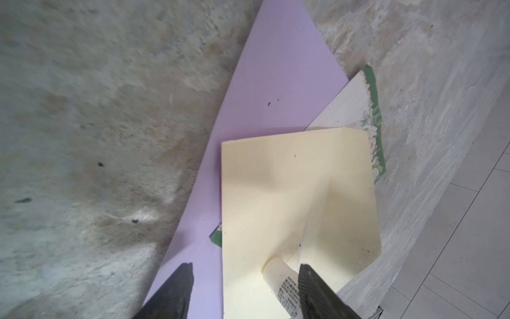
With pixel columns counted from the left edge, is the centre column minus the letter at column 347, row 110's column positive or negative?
negative

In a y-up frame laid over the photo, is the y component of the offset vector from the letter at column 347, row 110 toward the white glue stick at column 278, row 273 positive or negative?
negative

